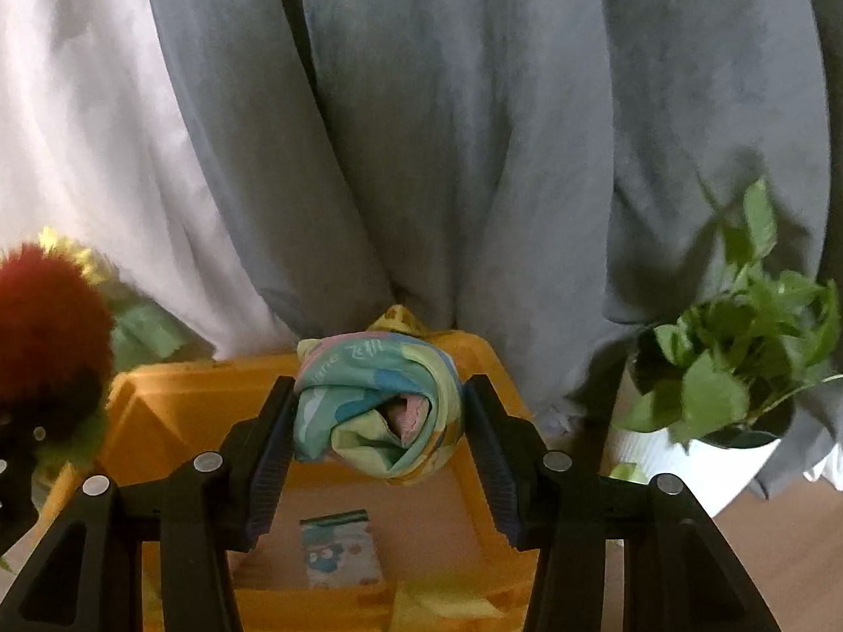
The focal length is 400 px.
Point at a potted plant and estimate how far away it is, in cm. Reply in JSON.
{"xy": [712, 381], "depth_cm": 13.6}
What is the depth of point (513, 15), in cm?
17.4
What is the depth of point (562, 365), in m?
0.30
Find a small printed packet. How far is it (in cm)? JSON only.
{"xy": [341, 557], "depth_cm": 22.5}
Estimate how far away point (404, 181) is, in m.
0.26
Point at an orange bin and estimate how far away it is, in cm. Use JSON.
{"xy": [434, 533], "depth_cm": 25.0}
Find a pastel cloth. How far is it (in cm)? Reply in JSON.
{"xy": [351, 372], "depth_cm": 9.7}
